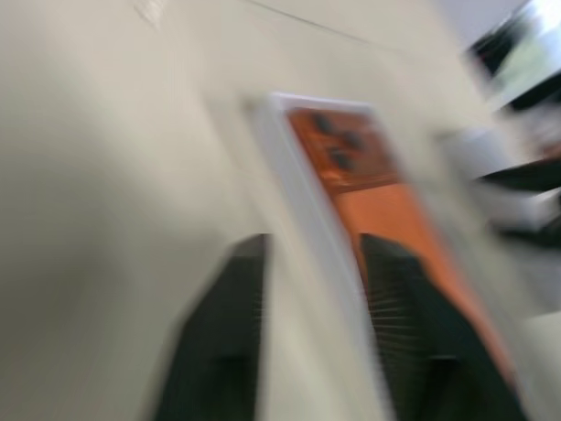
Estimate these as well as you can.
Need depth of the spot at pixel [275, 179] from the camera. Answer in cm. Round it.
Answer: About 18 cm
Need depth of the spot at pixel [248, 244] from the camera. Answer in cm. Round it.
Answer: About 10 cm
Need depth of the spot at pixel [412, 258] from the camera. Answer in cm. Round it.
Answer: About 8 cm
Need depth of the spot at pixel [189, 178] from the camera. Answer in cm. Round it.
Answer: About 14 cm
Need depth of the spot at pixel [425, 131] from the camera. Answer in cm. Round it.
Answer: About 33 cm
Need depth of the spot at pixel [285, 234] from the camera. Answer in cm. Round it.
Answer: About 16 cm
